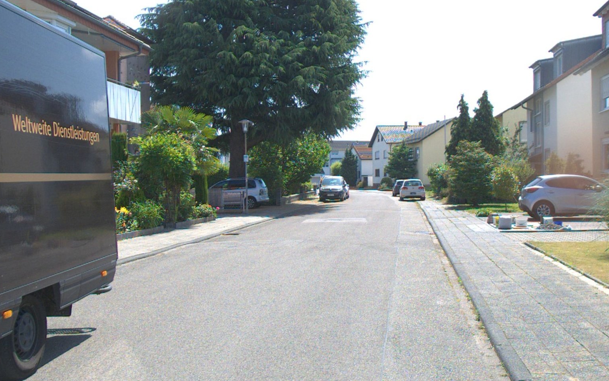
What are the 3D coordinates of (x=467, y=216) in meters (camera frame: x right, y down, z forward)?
(6.40, 0.95, 25.30)

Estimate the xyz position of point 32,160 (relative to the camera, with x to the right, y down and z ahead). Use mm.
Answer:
(-2119, -220, 5022)

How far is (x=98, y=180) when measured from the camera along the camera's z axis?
6386mm

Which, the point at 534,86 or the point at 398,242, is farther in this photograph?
the point at 534,86

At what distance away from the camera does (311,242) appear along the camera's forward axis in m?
15.7

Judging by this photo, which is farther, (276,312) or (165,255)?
(165,255)

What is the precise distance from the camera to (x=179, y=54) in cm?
3308

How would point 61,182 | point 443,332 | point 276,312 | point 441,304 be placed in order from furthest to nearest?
point 441,304
point 276,312
point 443,332
point 61,182

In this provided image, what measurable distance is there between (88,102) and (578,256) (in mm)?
9212

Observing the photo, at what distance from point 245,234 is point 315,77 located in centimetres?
1425

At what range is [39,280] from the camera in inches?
201

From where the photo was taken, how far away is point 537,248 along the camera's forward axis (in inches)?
527

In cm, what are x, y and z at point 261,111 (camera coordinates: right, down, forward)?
(-223, -393, 3352)

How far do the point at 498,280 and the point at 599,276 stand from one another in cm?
139

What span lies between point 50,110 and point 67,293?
5.64 ft

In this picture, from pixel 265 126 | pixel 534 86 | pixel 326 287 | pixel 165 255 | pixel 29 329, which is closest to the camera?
pixel 29 329

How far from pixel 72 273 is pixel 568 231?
48.7ft

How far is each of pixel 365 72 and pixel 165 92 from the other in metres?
12.3

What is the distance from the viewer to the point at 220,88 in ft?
103

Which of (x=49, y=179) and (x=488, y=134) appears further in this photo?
(x=488, y=134)

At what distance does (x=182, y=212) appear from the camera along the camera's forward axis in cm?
2231

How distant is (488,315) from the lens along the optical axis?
7312 millimetres

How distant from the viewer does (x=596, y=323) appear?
668 centimetres
